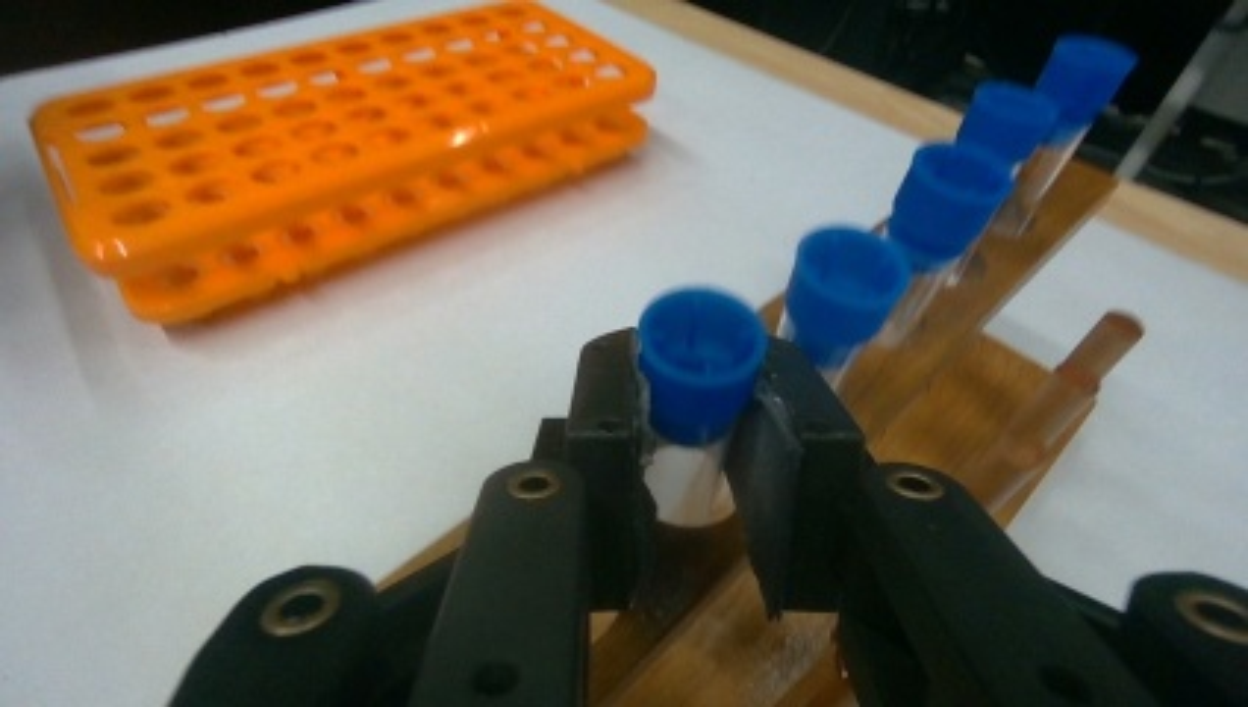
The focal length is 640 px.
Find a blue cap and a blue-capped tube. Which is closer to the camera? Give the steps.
Blue cap: at (699, 331), depth ≈ 8.5 cm
Blue-capped tube: at (955, 184), depth ≈ 10.9 cm
Depths: 8.5 < 10.9
Closer to the camera: blue cap
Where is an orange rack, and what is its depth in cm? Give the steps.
Location: (254, 169)
Edge pixels: (65, 222), (648, 94)
Size in the image = √((648 - 65)² + (222 - 94)²) = 597 px
Actual size ≈ 23.3 cm
Depth = focal length · actual size / size in the image = 640 · 23.3 / 597 = 25.0 cm
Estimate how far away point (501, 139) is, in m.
0.271
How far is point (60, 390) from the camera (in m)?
0.224
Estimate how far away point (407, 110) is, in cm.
27.2
